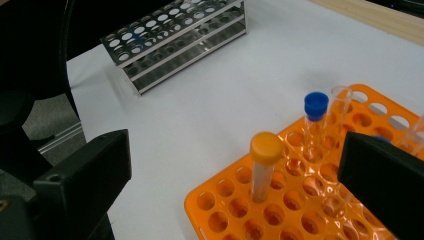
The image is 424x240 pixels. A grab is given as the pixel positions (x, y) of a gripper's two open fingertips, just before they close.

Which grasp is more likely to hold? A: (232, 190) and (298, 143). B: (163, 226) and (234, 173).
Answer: A

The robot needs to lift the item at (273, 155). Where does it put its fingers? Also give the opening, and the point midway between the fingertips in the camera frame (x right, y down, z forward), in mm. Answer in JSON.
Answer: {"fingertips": [[237, 166], [296, 168]], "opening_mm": 43, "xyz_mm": [40, 35, 161]}

